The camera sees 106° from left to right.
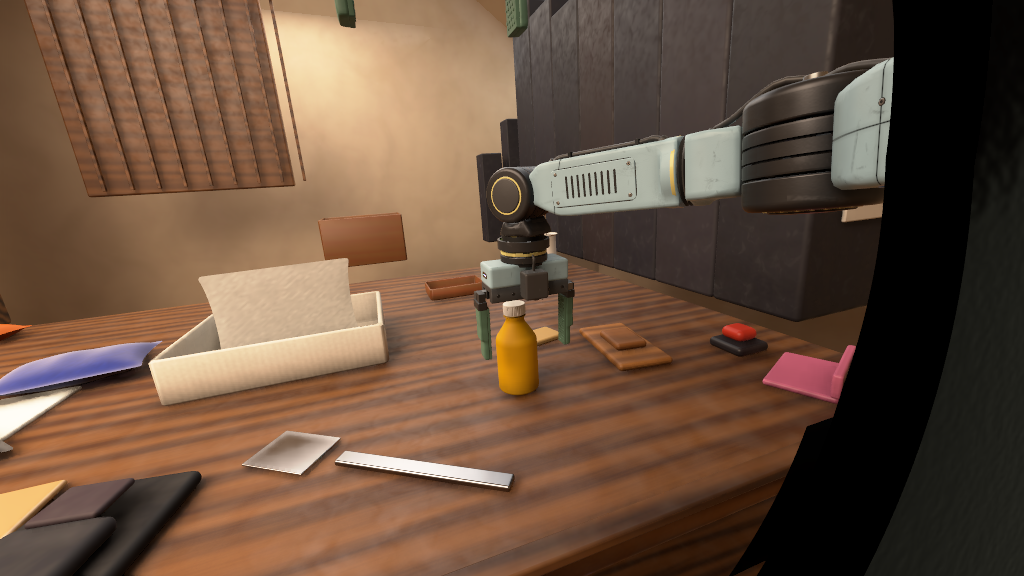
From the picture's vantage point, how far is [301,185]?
2.42 metres

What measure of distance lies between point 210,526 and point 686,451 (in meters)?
0.51

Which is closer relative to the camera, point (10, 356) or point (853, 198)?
point (853, 198)

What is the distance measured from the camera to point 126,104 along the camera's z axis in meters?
1.61

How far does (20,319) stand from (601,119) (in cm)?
316.4

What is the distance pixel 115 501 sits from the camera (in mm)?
410

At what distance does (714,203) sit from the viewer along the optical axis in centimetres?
94.9

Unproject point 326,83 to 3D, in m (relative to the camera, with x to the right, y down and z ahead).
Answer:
(-1.119, -1.234, 2.352)

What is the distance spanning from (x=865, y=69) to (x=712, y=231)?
75.9 centimetres

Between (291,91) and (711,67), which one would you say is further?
(291,91)

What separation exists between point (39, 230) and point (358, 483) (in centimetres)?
288.8

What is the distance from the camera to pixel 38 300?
6.964ft

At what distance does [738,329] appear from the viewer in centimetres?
68.8

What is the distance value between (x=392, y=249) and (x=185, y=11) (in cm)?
126.2

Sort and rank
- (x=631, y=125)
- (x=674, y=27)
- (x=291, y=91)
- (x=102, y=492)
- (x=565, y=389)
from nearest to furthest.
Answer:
1. (x=102, y=492)
2. (x=565, y=389)
3. (x=674, y=27)
4. (x=631, y=125)
5. (x=291, y=91)

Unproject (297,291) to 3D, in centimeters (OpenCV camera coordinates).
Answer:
(-43.5, 0.7, 79.0)

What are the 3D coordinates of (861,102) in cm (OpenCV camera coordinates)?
(19.8, -10.5, 22.1)

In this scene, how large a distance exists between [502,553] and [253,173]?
6.719 ft

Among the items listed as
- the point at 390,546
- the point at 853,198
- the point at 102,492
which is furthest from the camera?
the point at 102,492

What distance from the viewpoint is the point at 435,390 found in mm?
631

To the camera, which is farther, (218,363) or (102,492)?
(218,363)

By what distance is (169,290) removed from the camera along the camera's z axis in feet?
7.58

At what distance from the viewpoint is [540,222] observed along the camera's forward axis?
0.51 m
